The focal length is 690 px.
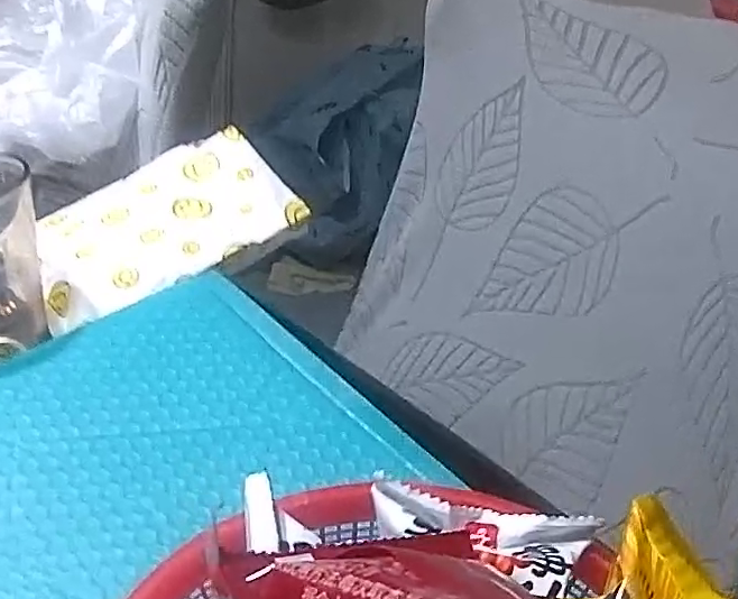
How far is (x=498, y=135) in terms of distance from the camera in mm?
530

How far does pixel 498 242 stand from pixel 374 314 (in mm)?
128

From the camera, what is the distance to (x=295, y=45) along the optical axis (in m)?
1.95

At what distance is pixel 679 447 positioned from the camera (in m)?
0.45

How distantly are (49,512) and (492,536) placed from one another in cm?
17.3

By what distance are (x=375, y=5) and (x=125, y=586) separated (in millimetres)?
2099

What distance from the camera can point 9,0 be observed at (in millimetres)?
585

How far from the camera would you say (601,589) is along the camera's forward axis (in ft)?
0.52

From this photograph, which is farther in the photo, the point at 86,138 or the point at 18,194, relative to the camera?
the point at 86,138

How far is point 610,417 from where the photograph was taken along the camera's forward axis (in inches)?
18.88

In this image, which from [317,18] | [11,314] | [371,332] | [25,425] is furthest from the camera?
[317,18]

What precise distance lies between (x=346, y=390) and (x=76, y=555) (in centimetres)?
13.8

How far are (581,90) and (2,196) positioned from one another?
406mm

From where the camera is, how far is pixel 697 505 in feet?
1.46

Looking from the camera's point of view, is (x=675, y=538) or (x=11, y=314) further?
(x=11, y=314)

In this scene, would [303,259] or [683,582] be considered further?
[303,259]

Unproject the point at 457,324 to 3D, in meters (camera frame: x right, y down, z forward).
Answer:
(0.070, 0.019, 0.548)

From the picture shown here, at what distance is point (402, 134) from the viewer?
1543 mm

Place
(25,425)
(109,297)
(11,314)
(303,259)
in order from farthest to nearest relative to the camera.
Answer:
(303,259) > (109,297) > (11,314) > (25,425)

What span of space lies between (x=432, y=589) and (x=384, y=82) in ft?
5.36

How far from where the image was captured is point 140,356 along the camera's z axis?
1.020ft

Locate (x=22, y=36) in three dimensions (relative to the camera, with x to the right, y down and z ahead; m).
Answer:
(-0.317, -0.272, 0.568)

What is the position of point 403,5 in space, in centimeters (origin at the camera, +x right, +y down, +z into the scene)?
(10.6, -96.6, 209.0)
